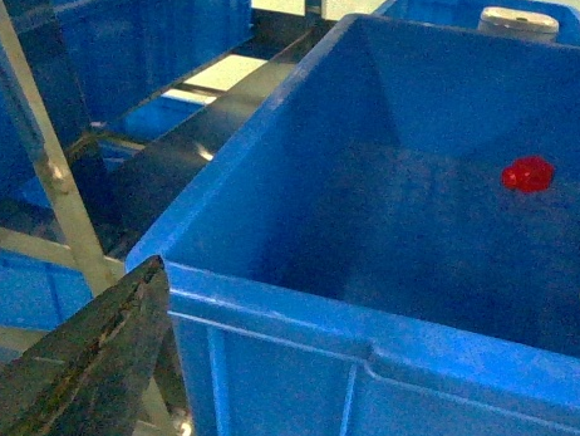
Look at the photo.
What's the red block's width? Report lengths in metres. Digits only.

0.063

If you measured straight from the red block to the deep blue bin with a ruler, what would you get? Report lengths in metres. Digits only.

0.477

For my depth test, please say which of the red block and the deep blue bin is the farther object.

red block

